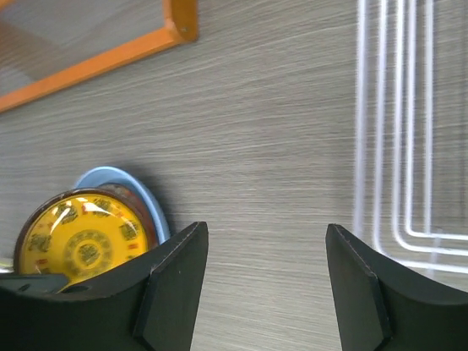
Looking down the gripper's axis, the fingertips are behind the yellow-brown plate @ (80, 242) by 10.9 centimetres.
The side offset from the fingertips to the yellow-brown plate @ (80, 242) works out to 21.2 centimetres left.
